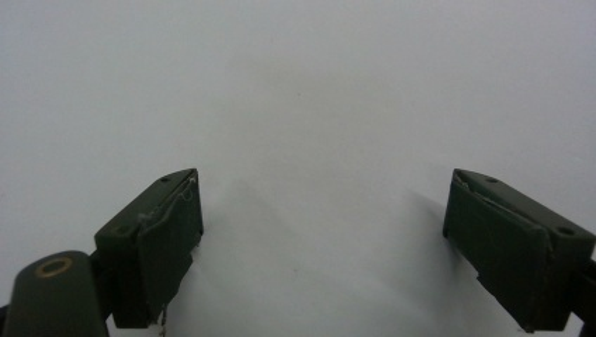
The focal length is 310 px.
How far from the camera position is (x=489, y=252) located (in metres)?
0.072

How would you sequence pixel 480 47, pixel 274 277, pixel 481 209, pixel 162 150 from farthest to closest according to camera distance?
pixel 480 47
pixel 162 150
pixel 274 277
pixel 481 209

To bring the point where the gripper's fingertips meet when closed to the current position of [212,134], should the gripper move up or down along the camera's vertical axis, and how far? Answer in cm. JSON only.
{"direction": "up", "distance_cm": 2.0}

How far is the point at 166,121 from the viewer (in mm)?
126

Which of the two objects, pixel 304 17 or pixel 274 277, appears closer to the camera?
pixel 274 277

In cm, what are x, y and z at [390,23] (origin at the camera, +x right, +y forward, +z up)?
(4.8, 15.9, 7.6)

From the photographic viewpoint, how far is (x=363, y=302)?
9.3 cm

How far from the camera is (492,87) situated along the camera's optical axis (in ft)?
0.450

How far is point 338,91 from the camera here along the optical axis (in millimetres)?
134

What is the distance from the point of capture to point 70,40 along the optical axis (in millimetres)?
150

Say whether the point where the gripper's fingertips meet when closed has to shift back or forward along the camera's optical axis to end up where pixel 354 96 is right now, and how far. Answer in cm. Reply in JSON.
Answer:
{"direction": "forward", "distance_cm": 2.1}

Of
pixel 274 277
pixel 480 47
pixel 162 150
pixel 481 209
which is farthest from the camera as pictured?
pixel 480 47

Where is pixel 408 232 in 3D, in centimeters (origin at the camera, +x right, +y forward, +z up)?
(3.8, 10.4, -2.2)

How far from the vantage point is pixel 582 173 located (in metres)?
0.117

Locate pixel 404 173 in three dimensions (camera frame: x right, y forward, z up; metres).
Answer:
(0.040, 0.115, -0.002)

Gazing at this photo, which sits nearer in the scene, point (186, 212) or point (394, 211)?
point (186, 212)

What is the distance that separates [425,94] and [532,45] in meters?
0.069

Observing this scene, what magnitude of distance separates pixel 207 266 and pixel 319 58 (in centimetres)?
10.4

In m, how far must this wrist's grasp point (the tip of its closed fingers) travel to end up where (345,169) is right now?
0.012

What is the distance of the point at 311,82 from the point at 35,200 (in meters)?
0.116

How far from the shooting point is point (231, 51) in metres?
0.146

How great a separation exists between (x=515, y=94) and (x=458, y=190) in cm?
8.5

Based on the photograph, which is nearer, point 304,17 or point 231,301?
point 231,301

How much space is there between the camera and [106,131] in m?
0.124

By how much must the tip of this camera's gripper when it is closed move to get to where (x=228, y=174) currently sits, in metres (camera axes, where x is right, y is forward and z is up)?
(-0.035, 0.002, 0.004)

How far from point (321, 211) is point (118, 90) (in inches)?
4.09

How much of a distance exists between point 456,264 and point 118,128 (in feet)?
0.448
